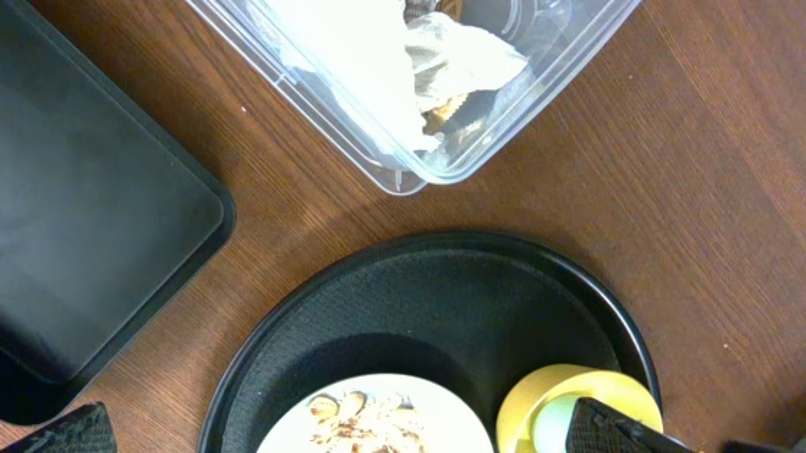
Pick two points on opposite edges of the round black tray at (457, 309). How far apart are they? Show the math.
Actual size ≈ 30.4 cm
Edge pixels: (210, 409), (612, 297)
Size in pixels = sqrt((612 - 210)^2 + (409 - 297)^2) = 417 px
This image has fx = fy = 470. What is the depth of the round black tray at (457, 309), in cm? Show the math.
Distance = focal length * actual size / size in pixels = 470 * 30.4 / 417 = 34.3 cm
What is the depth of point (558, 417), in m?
0.346
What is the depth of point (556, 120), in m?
0.345
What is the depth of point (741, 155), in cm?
37.9
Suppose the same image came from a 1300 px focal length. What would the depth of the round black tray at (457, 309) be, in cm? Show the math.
Distance = focal length * actual size / size in pixels = 1300 * 30.4 / 417 = 94.8 cm
